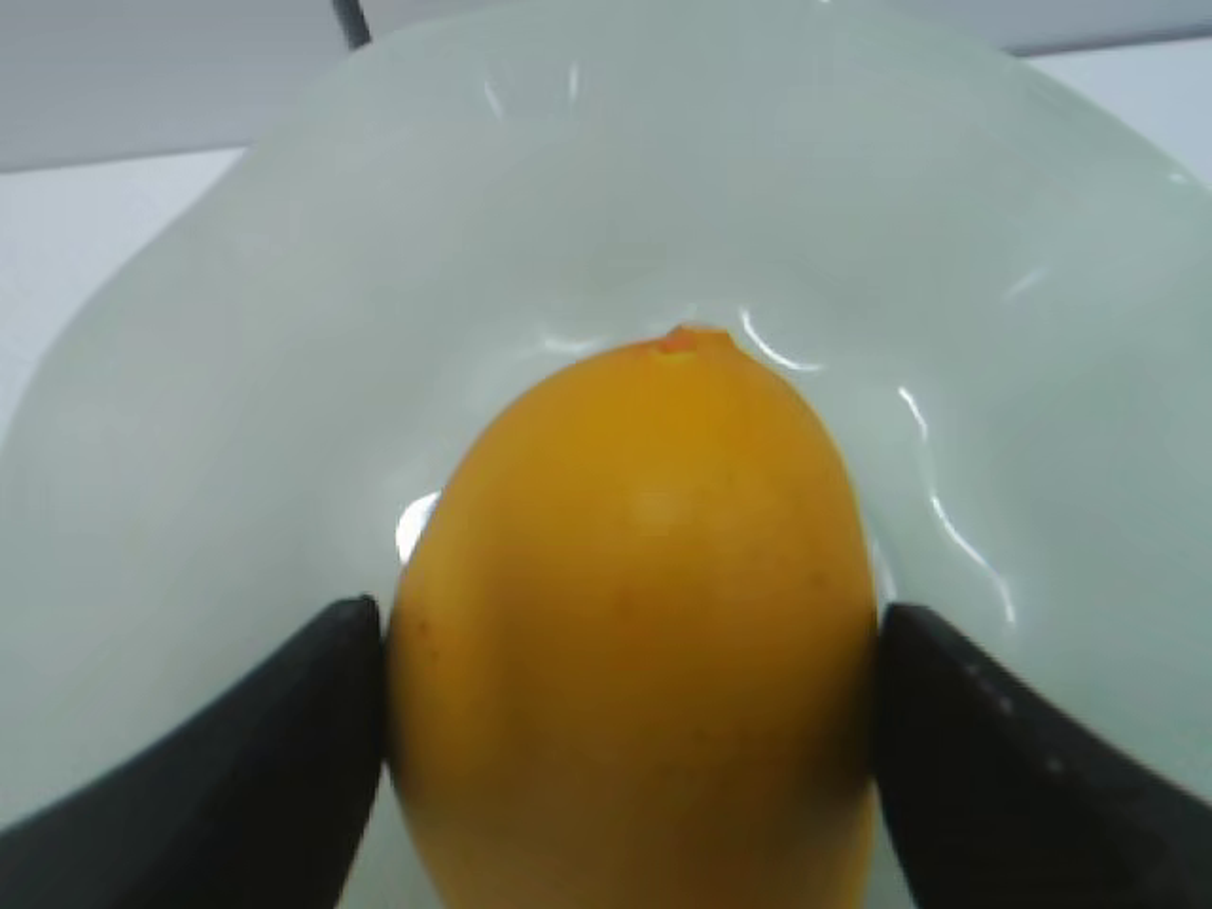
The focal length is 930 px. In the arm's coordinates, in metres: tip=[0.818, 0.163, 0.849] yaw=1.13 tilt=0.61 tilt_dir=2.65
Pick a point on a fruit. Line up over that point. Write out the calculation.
Fruit: at (633, 627)
Where the gripper would land: (627, 698)
Gap right in the picture ≈ -0.001 m
Gap up in the picture ≈ 0.009 m
Picture right, in the arm's axes = (cos(yaw), sin(yaw)) = (cos(1.13), sin(1.13)) = (0.427, 0.904)
Picture up, in the arm's axes = (-sin(yaw), cos(yaw)) = (-0.904, 0.427)
Move = gap right × picture right + gap up × picture up = -0.001 × (0.427, 0.904) + 0.009 × (-0.904, 0.427) = (-0.009, 0.003) m
New position = tip + move = (0.818, 0.163) + (-0.009, 0.003) = (0.809, 0.166) m
Length of the move = √((-0.009)² + 0.003²) = 0.009 m
Lined up before the move (within 0.02 m)? 0.009 < 0.02, so yes
